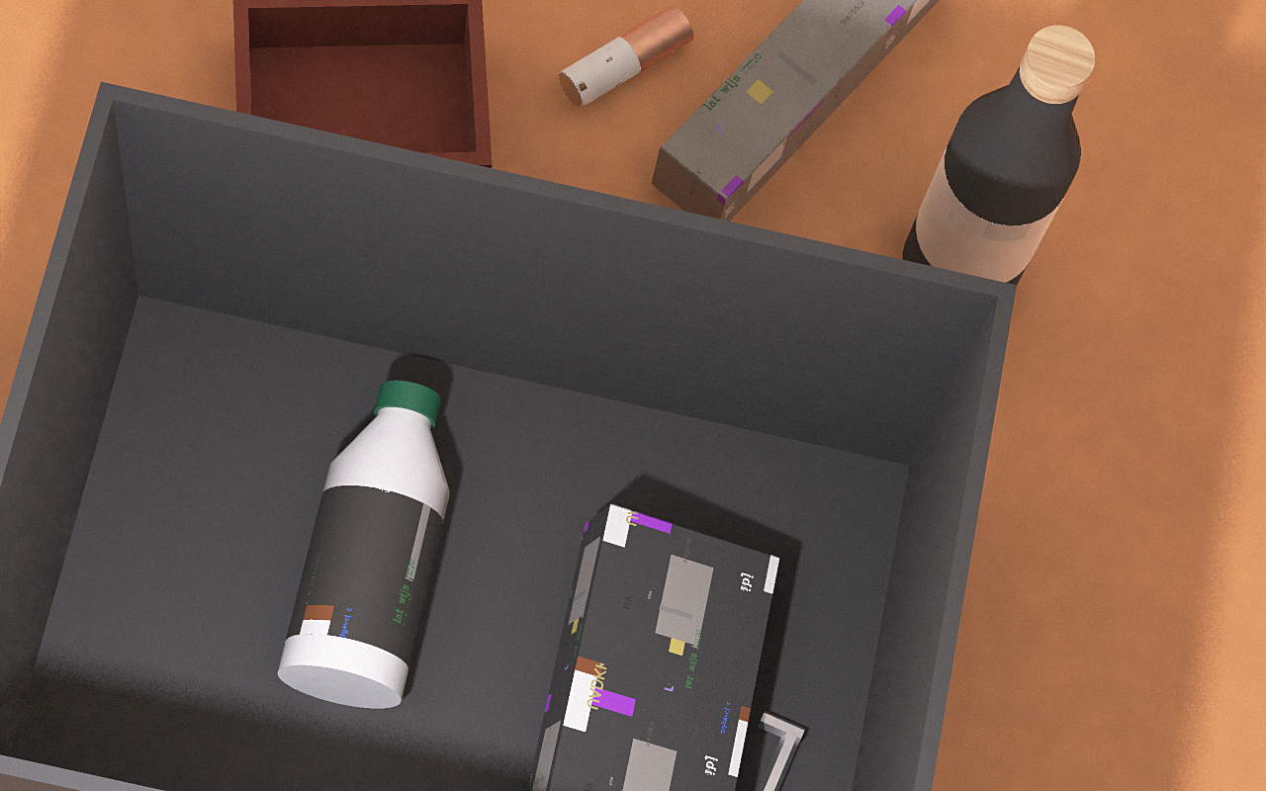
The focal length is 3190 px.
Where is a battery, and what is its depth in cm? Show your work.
Pixel: (626, 56)
Opposite edges: (566, 92), (687, 19)
Span in pixels = √((687 − 566)² + (92 − 19)²) = 141 px
Physical span ≈ 7.3 cm
Depth = focal length × physical span ÷ span in pixels = 3190 × 7.3 ÷ 141 = 165.2 cm
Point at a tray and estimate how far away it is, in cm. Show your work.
Pixel: (369, 71)
Opposite edges: (235, 84), (487, 84)
Span in pixels = 487 − 235 = 252 px
Physical span ≈ 12.2 cm
Depth = focal length × physical span ÷ span in pixels = 3190 × 12.2 ÷ 252 = 154.4 cm
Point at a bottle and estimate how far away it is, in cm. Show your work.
Pixel: (370, 558)
Opposite edges: (335, 702), (412, 382)
Span in pixels = √((412 − 335)² + (702 − 382)²) = 329 px
Physical span ≈ 15.5 cm
Depth = focal length × physical span ÷ span in pixels = 3190 × 15.5 ÷ 329 = 150.3 cm
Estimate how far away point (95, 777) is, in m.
1.249
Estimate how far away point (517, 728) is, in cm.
149.6
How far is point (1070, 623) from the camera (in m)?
1.543
